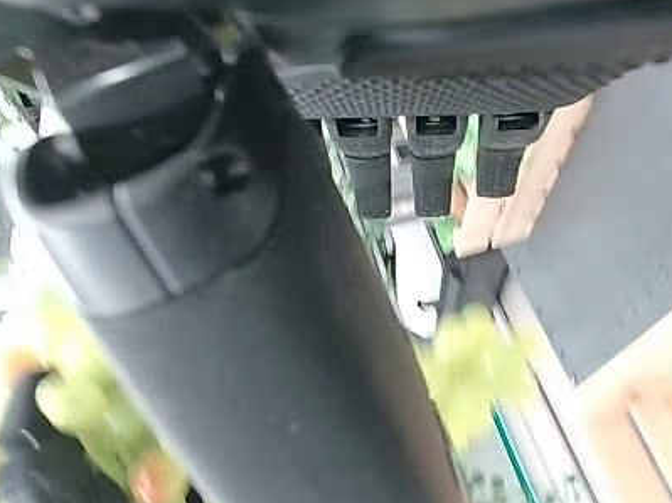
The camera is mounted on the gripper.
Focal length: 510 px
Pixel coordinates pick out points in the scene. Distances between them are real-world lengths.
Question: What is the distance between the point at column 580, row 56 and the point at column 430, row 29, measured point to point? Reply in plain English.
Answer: About 1.7 centimetres, straight-line.

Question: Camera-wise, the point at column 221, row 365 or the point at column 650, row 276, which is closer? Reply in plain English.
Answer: The point at column 221, row 365 is closer to the camera.

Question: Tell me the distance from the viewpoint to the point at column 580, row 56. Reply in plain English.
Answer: Roughly 5.4 centimetres from the viewpoint.

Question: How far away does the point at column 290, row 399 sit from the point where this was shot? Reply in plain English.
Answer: The depth is 6.8 centimetres.

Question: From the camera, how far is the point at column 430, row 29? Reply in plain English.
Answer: The depth is 5.1 centimetres.

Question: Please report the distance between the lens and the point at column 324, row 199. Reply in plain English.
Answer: 6.6 centimetres or so.

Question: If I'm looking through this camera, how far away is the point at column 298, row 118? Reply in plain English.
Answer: The depth is 6.3 centimetres.

